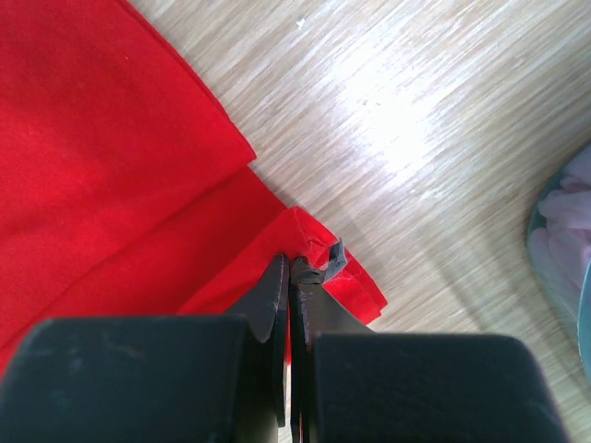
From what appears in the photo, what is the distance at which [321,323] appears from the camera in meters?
0.081

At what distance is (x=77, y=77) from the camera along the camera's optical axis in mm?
155

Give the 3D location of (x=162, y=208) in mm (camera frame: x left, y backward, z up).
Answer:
(69, -183, 7)

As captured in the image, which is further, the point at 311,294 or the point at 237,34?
the point at 237,34

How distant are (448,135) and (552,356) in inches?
7.42

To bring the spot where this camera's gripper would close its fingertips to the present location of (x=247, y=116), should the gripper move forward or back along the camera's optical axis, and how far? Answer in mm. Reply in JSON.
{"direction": "forward", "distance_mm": 21}

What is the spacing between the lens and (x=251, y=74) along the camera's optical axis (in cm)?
16.3

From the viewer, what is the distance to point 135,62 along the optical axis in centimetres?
15.5

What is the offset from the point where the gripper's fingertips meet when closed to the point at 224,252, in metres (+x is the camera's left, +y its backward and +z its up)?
(0.036, -0.047, 0.001)

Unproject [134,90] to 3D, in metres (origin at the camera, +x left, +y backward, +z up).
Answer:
(0.072, -0.159, 0.058)

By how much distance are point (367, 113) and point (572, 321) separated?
168mm

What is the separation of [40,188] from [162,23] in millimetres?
98

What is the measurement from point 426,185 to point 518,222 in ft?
0.210

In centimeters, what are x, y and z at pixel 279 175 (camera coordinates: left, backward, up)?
(0.9, -18.3, 2.3)

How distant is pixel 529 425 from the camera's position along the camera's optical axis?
0.096ft

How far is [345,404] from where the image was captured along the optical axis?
0.030 meters

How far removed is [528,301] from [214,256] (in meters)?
0.200

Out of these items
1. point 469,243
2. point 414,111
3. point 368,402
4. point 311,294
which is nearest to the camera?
point 368,402

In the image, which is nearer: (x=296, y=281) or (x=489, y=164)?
(x=296, y=281)

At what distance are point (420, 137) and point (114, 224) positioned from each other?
16.2 cm

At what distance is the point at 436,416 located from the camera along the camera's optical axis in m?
0.029

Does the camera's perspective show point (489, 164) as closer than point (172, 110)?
No

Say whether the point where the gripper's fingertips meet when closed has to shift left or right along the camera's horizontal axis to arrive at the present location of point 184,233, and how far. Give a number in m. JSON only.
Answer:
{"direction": "left", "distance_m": 0.057}

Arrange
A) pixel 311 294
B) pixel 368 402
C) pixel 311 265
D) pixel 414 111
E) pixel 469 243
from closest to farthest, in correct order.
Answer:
pixel 368 402, pixel 311 294, pixel 311 265, pixel 414 111, pixel 469 243

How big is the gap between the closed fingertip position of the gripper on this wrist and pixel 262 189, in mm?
50

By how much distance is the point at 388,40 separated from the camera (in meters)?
0.163

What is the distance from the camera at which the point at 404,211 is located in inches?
7.79
